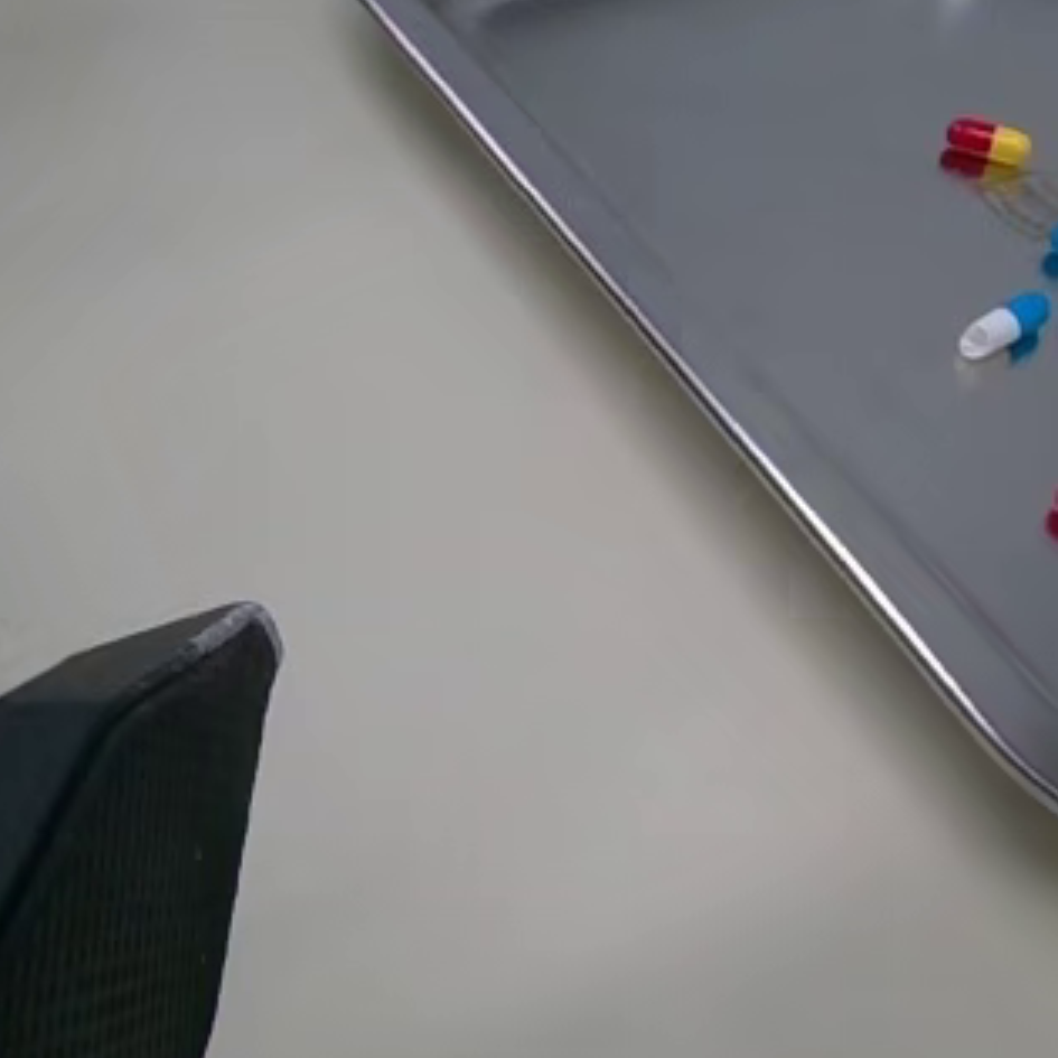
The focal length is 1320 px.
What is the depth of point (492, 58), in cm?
31.5
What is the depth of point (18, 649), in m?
0.209
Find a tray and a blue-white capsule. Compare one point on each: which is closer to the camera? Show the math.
Tray: at (713, 25), depth ≈ 32.6 cm
Blue-white capsule: at (1005, 327), depth ≈ 25.1 cm
Compare the depths: 25.1 < 32.6
Closer: blue-white capsule
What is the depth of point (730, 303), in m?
0.262
